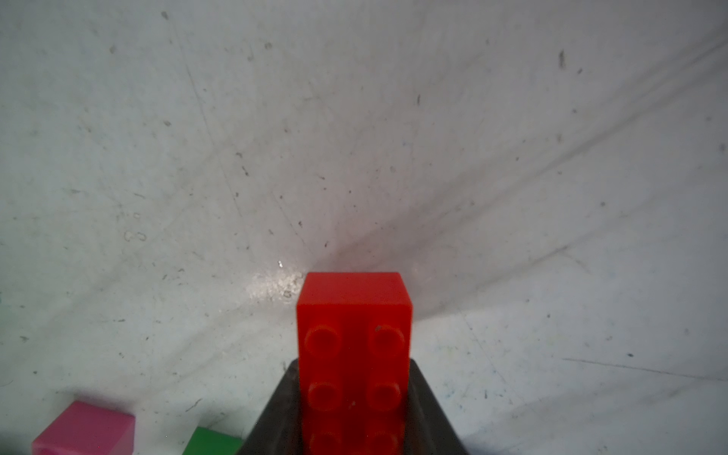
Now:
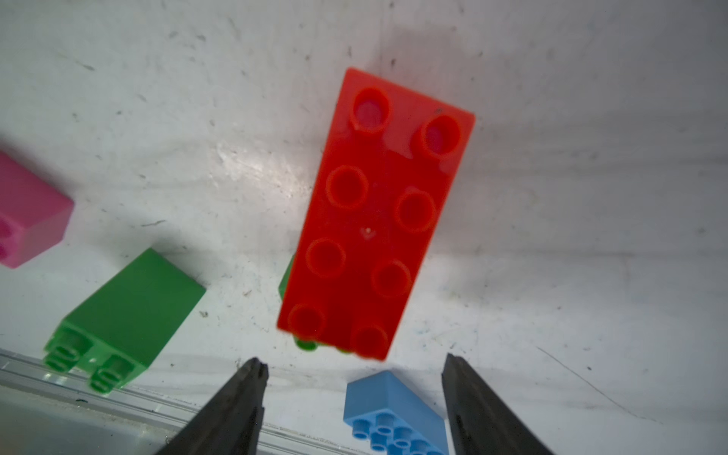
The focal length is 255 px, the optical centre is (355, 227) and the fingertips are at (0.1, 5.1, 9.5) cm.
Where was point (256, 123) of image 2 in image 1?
[234, 301]
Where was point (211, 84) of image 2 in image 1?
[197, 292]
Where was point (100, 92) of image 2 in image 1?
[132, 331]
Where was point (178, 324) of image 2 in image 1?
out of view
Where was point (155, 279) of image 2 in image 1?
[209, 452]
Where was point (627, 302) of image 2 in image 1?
[603, 280]
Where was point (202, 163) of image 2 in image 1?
[210, 344]
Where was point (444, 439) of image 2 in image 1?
out of view
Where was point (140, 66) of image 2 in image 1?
[151, 304]
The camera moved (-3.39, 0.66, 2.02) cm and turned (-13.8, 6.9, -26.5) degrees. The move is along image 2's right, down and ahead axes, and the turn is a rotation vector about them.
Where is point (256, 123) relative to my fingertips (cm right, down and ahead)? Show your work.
Match in image 1: (234, 301)
Lens distortion: small
Without the rotation = (234, 301) rotated by (13.8, -6.9, 26.5) degrees = (189, 171)
Disparity in x = 189 - 256 = -67 px
Pixels from centre = 189 - 355 = -166 px
Depth = (focal length * move right - pixels from centre * move ahead) / disparity = (255 * (-3.39) - (-166) * 2.02) / (-67) = (-864.45 - (-335.32)) / (-67) = -529.13 / (-67) = 7.9 cm
Right of the camera ~ -3.1 cm
Down from the camera ~ -3.0 cm
From the fingertips = (right, down, depth) - fingertips = (-3.1, -3.0, 7.9) - (0.1, 5.1, 9.5) = (-3.2, -8.1, -1.6) cm
Between the fingers? no
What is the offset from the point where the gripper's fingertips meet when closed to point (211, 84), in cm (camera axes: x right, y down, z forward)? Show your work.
Match in image 1: (197, 292)
Lens distortion: small
Without the rotation = (197, 292) rotated by (13.8, -6.9, 26.5) degrees = (152, 143)
Disparity in x = 152 - 211 = -59 px
Pixels from centre = 152 - 355 = -203 px
Depth = (focal length * move right - pixels from centre * move ahead) / disparity = (255 * (-3.39) - (-203) * 2.02) / (-59) = (-864.45 - (-410.06)) / (-59) = -454.39 / (-59) = 7.7 cm
Right of the camera ~ -4.3 cm
Down from the camera ~ -4.0 cm
From the fingertips = (right, down, depth) - fingertips = (-4.3, -4.0, 7.7) - (0.1, 5.1, 9.5) = (-4.4, -9.1, -1.8) cm
Between the fingers? no
